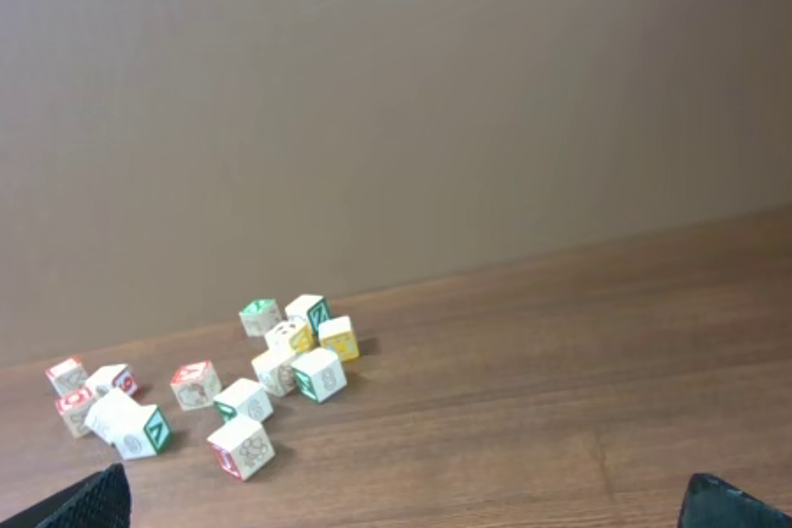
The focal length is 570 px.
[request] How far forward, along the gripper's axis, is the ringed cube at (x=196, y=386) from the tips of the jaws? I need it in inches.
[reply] About 13.5in.
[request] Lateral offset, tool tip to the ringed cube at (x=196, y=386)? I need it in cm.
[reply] Left by 18.4cm.
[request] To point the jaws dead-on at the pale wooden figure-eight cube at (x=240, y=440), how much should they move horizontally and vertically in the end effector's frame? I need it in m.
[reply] Left by 0.116m and down by 0.188m.
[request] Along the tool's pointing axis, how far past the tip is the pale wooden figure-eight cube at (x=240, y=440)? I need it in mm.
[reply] About 245mm.
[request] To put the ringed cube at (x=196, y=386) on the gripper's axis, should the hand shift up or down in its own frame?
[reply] Down.
